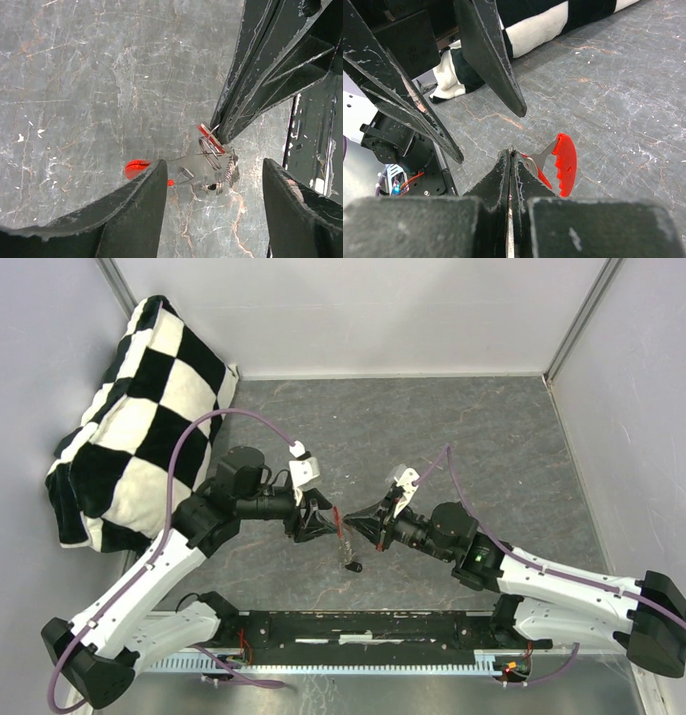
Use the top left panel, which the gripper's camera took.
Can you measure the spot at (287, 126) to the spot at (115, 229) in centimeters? My estimate is 37.8 centimeters.
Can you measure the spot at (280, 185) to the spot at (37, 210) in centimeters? My estimate is 34.8 centimeters.
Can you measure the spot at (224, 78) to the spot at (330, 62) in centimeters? My estimate is 27.7 centimeters.
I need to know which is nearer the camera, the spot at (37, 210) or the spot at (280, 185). The spot at (280, 185) is nearer the lens.
